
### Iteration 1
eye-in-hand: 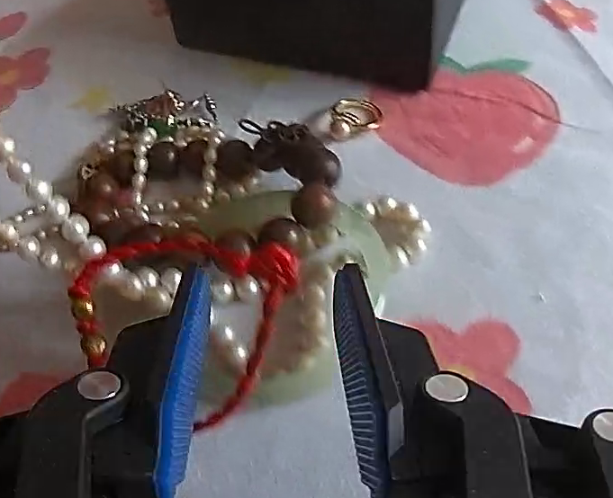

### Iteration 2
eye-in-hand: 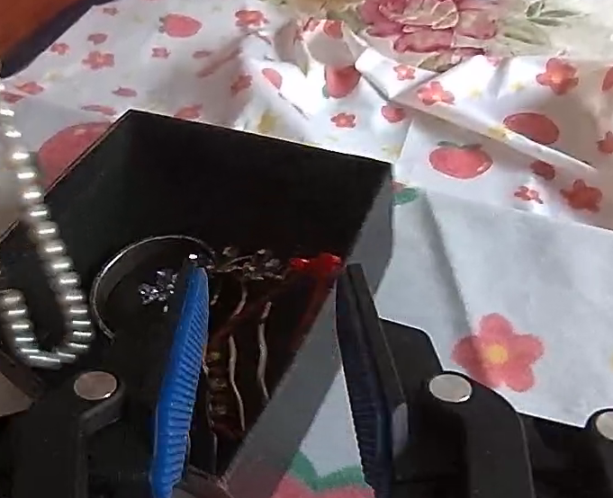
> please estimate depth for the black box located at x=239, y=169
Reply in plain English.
The camera is 228 millimeters from the black box located at x=239, y=169.
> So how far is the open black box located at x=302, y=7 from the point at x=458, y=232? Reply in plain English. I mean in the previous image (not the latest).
That's roughly 108 millimeters.
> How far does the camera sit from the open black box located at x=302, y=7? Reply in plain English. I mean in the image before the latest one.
That's 207 millimeters.
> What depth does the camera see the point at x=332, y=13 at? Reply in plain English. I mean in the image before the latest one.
The camera is 203 millimeters from the point at x=332, y=13.
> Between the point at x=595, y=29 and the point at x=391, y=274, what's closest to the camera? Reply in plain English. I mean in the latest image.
Closer: the point at x=391, y=274
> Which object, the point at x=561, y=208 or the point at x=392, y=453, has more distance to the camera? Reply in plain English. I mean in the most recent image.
The point at x=561, y=208 is deeper.
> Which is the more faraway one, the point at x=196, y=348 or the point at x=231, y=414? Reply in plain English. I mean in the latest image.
Looks like the point at x=231, y=414.
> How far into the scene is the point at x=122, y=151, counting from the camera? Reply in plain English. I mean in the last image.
The depth is 241 millimeters.
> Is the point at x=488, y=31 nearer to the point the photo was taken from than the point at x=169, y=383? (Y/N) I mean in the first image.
N
